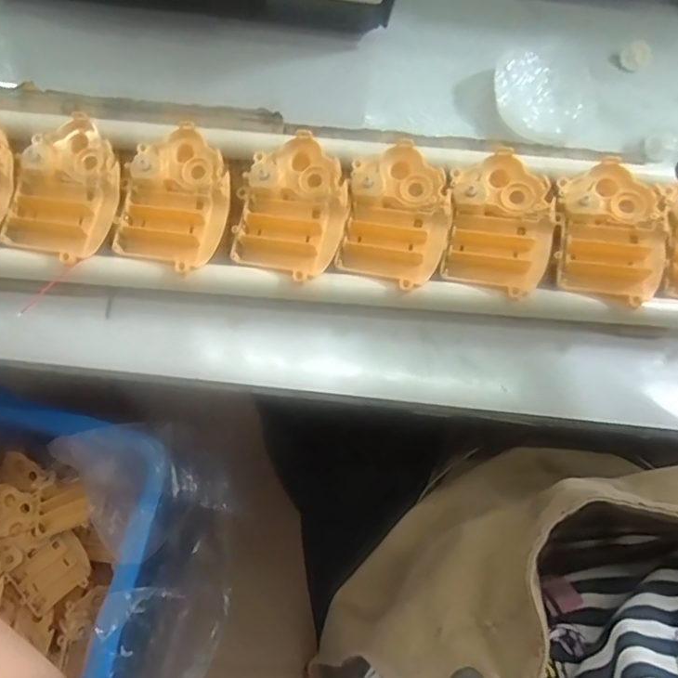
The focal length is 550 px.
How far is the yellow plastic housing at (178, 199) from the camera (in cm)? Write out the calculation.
Edge pixels: (179, 125), (179, 272)
Physical size ~ 10.0 cm
Size in the image = 272 - 125 = 147 px
Depth = focal length * physical size / size in the image = 550 * 10.0 / 147 = 37.4 cm
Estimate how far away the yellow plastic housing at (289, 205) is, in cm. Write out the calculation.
Edge pixels: (301, 130), (300, 281)
Physical size ~ 10.3 cm
Size in the image = sqrt((301 - 300)**2 + (281 - 130)**2) = 151 px
Depth = focal length * physical size / size in the image = 550 * 10.3 / 151 = 37.5 cm
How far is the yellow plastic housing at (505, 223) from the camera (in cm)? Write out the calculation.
Edge pixels: (508, 149), (508, 295)
Physical size ~ 10.0 cm
Size in the image = 295 - 149 = 146 px
Depth = focal length * physical size / size in the image = 550 * 10.0 / 146 = 37.7 cm
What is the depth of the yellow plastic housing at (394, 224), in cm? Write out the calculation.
Edge pixels: (405, 140), (404, 290)
Physical size ~ 10.3 cm
Size in the image = sqrt((405 - 404)**2 + (290 - 140)**2) = 150 px
Depth = focal length * physical size / size in the image = 550 * 10.3 / 150 = 37.8 cm
